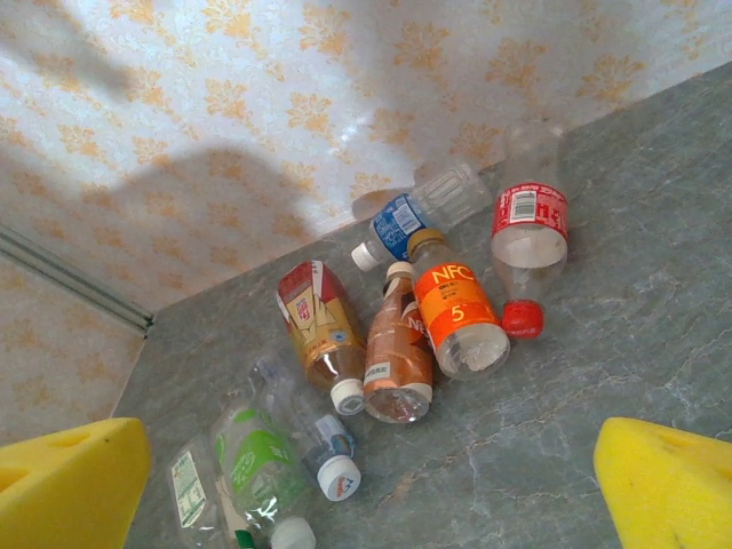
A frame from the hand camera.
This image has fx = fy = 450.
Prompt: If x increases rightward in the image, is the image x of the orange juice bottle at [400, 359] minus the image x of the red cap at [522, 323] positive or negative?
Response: negative

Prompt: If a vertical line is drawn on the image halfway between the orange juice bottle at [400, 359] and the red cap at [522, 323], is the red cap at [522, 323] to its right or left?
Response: right

